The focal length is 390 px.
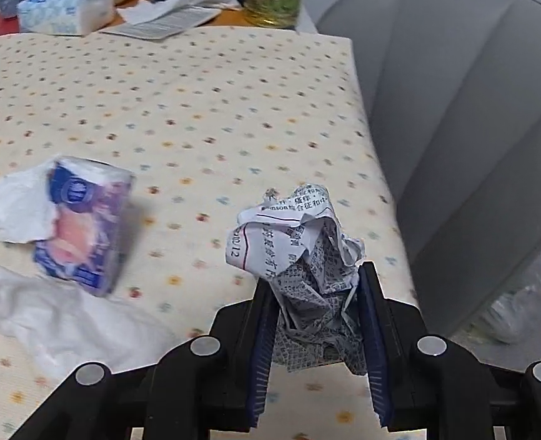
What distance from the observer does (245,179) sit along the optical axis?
0.971ft

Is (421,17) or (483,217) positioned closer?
(483,217)

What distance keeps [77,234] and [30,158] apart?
0.145 metres

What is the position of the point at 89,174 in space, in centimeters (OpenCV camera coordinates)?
(-10.6, -2.4, 20.6)

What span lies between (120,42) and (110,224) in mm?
358

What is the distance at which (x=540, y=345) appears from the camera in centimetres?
96.1

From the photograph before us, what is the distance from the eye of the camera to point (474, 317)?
1.469 feet

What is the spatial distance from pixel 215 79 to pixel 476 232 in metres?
0.372

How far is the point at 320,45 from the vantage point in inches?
18.92

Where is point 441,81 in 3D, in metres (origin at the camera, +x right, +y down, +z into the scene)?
(0.248, -0.200, 0.495)

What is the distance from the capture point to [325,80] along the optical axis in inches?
16.59

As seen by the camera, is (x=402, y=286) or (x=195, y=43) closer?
(x=402, y=286)

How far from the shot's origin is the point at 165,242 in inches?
9.78

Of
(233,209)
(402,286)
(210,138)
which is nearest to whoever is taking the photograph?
(402,286)

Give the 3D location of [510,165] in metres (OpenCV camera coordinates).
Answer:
(0.294, -0.061, 0.403)

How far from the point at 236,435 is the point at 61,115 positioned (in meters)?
0.322

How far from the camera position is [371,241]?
0.868 feet

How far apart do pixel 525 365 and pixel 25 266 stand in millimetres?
1230

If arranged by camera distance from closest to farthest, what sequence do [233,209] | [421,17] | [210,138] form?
[233,209], [210,138], [421,17]

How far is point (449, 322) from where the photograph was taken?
46.7 cm

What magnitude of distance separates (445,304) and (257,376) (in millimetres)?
479

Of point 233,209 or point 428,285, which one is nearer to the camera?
point 233,209

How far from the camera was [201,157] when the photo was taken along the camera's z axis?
1.009 feet
